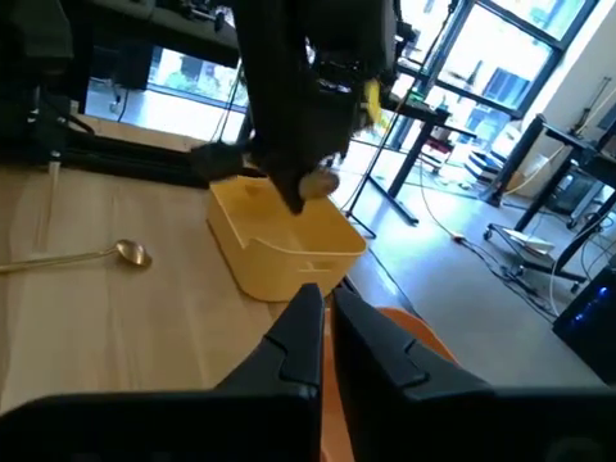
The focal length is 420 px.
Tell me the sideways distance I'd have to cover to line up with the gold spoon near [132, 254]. Left 179 mm.
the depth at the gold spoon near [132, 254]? 422 mm.
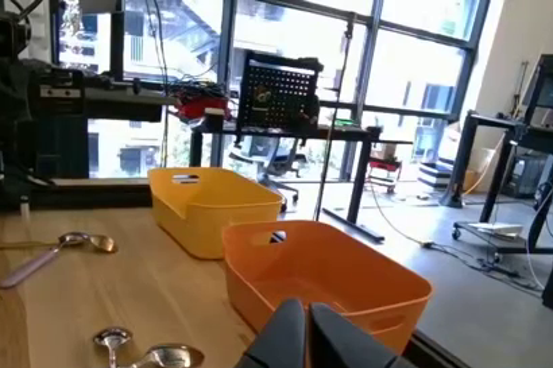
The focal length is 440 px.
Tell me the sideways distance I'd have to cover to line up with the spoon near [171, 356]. Left 98 mm.
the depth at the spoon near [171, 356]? 373 mm.
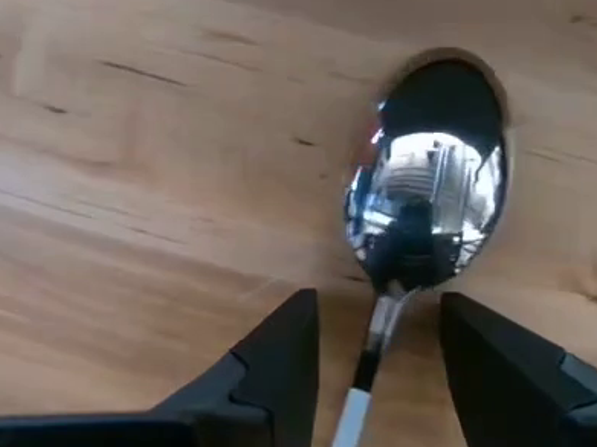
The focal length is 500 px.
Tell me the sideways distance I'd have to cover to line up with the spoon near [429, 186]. Right 6 mm.
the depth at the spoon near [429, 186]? 98 mm.
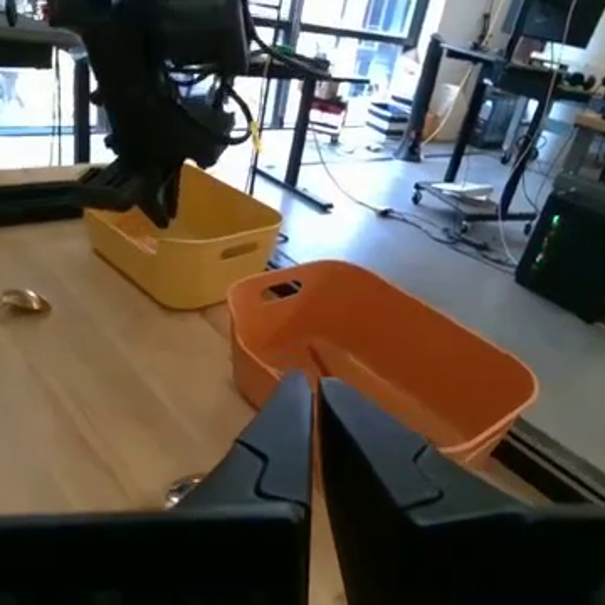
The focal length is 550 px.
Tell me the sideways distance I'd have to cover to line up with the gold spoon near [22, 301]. Left 231 mm.
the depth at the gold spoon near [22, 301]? 473 mm.
